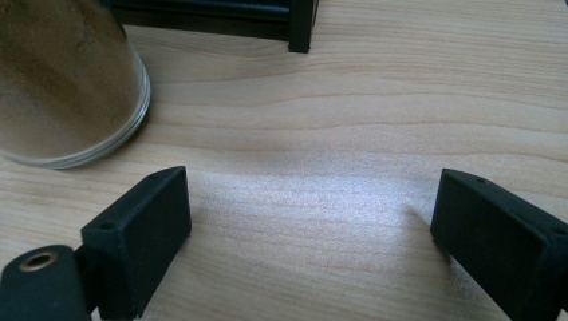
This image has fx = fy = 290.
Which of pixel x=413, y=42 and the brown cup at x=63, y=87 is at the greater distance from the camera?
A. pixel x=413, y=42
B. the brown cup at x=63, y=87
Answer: A
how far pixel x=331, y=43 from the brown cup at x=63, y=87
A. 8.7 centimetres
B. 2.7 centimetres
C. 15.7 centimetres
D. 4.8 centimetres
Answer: A
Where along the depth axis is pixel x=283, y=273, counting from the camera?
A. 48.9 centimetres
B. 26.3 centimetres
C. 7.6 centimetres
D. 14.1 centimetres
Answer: C
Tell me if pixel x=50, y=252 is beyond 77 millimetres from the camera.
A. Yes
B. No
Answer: B
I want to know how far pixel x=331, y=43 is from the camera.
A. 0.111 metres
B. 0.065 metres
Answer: A
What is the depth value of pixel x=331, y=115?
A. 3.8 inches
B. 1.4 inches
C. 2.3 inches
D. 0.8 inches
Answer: A
